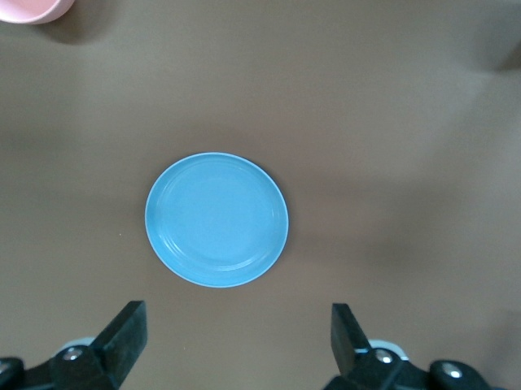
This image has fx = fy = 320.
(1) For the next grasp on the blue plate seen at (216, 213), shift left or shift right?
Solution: left
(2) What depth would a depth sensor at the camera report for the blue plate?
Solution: 453 mm
